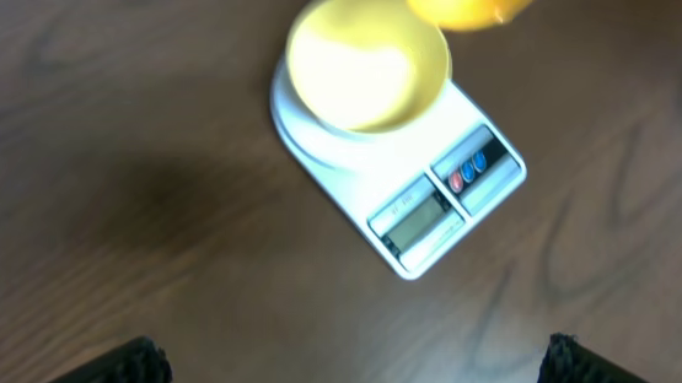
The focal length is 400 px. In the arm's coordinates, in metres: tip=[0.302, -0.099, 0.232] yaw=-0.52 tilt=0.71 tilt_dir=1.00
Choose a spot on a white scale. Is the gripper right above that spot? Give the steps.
White scale: pixel (417, 179)
Spot straight below the gripper: (342, 335)
Error right in the picture: about 0.061 m
Error up in the picture: about 0.128 m
Picture right, in the arm's axes = (cos(yaw), sin(yaw)) = (cos(-0.52), sin(-0.52)) = (0.868, -0.497)
Picture up, in the arm's axes = (-sin(yaw), cos(yaw)) = (0.497, 0.868)
Move = error right * picture right + error up * picture up = 0.061 * (0.868, -0.497) + 0.128 * (0.497, 0.868) = (0.117, 0.081) m
Goal = tip + move = (0.302, -0.099) + (0.117, 0.081) = (0.419, -0.018) m
Length of the move = sqrt(0.117^2 + 0.081^2) = 0.142 m
Lined up (within 0.02 m)? 0.142 >= 0.02, so no
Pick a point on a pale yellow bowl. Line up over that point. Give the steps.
Pale yellow bowl: pixel (368, 53)
Spot straight below the gripper: (342, 335)
Error right in the picture: about 0.017 m
Error up in the picture: about 0.231 m
Picture right, in the arm's axes = (cos(yaw), sin(yaw)) = (cos(-0.52), sin(-0.52)) = (0.868, -0.497)
Picture up, in the arm's axes = (-sin(yaw), cos(yaw)) = (0.497, 0.868)
Move = error right * picture right + error up * picture up = 0.017 * (0.868, -0.497) + 0.231 * (0.497, 0.868) = (0.130, 0.192) m
Goal = tip + move = (0.302, -0.099) + (0.130, 0.192) = (0.432, 0.093) m
Length of the move = sqrt(0.130^2 + 0.192^2) = 0.232 m
Lined up before moving (within 0.02 m)? 0.232 >= 0.02, so no
